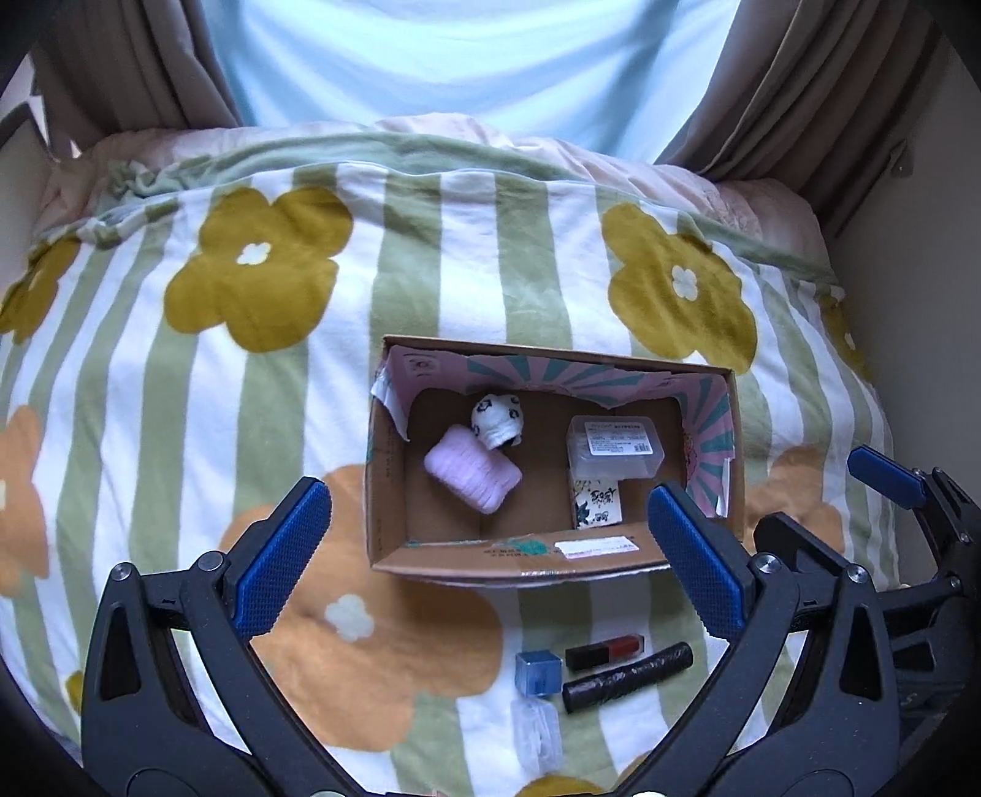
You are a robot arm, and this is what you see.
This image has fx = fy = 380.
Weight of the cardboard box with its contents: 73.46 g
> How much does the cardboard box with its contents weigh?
The cardboard box with its contents weighs 73.46 g.
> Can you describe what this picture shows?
A gripper with blue pads reaches over a bed with a striped, flowered cover, where a box holds a few small items and several more lie in front of it.
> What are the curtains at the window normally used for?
They are used to block light and give privacy.
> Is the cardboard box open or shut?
The cardboard box is open at the top.
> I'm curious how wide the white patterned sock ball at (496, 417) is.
The real width of the white patterned sock ball at (496, 417) is roughly 0.043m.
